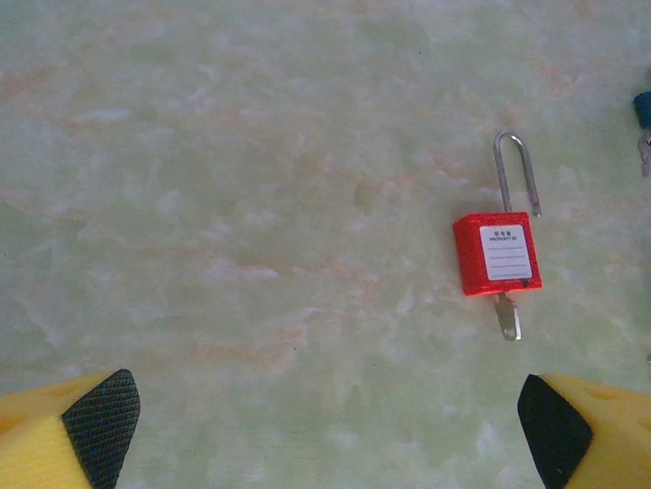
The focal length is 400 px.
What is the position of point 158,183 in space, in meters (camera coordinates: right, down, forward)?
(-0.092, -0.033, 0.219)

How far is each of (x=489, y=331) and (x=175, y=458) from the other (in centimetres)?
18.2

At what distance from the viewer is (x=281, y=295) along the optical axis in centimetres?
21.8

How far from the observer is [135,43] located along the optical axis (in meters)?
0.234

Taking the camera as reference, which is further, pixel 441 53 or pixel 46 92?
pixel 441 53

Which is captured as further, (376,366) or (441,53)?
(441,53)

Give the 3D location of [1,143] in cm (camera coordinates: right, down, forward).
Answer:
(-17.2, -5.3, 21.0)

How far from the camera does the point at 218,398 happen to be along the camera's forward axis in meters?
0.202

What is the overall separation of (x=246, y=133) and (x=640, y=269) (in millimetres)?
267

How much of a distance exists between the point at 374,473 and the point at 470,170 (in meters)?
0.185

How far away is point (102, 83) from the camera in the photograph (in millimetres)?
225

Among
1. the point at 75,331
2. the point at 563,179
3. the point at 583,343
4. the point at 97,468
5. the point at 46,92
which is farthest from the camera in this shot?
the point at 563,179

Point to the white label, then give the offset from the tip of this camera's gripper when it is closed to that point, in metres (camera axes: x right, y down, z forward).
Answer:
(506,252), offset (0.100, -0.025, 0.127)

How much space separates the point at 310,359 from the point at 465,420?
9.3cm

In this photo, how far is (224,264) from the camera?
0.708ft

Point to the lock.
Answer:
(470,257)

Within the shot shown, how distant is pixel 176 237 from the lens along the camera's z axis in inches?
8.45

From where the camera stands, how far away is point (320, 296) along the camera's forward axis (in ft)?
0.725

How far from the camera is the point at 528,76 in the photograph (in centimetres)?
27.7
